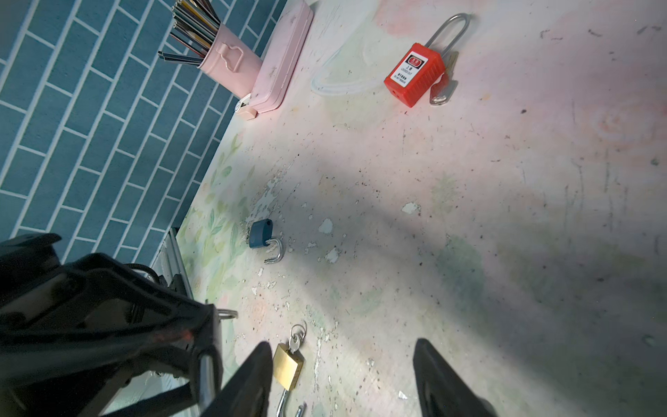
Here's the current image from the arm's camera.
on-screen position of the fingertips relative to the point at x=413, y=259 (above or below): below
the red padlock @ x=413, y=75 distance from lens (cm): 22.7
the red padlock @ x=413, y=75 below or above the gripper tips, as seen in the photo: above
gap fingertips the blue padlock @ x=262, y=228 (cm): 26.2
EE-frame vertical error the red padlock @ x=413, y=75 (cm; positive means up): 10.0
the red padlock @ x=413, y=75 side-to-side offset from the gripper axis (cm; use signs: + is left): -7.5
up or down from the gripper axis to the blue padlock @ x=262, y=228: down
